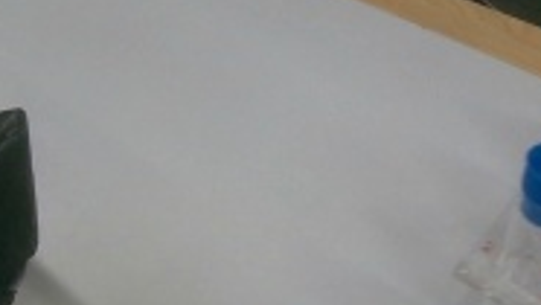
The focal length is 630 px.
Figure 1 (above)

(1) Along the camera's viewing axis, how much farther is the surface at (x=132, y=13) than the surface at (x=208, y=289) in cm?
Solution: 16.3 centimetres.
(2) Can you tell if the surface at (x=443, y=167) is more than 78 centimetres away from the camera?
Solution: No.
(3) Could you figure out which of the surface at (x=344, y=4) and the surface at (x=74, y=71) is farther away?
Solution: The surface at (x=344, y=4).
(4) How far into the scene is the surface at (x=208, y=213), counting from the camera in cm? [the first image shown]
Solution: 30.3 centimetres.
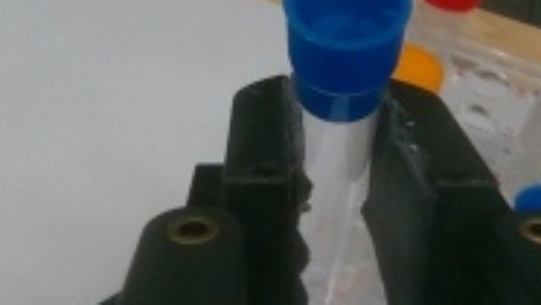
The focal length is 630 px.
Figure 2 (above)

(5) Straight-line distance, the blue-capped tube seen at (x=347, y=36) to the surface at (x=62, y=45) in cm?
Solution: 30.7 centimetres.
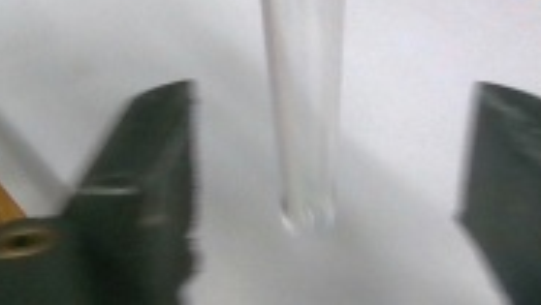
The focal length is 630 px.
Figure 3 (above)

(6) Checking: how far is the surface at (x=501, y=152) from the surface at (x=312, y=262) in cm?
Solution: 18.8 centimetres.
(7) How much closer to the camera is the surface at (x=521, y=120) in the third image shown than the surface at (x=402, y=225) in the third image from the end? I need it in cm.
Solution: 21.5 centimetres.
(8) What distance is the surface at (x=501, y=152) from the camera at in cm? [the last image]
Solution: 8.8 centimetres.
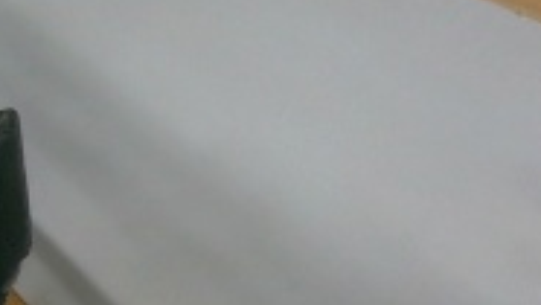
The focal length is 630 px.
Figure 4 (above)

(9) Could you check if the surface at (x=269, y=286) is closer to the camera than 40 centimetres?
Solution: Yes.
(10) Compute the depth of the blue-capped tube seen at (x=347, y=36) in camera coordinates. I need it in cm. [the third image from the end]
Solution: 7.0 centimetres.
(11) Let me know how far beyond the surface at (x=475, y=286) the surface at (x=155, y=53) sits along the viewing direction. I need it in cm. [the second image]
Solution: 27.0 centimetres.
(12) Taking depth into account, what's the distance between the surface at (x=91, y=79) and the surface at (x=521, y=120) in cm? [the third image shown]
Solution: 28.7 centimetres.
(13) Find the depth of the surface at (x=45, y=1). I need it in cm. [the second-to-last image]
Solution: 38.4 centimetres.
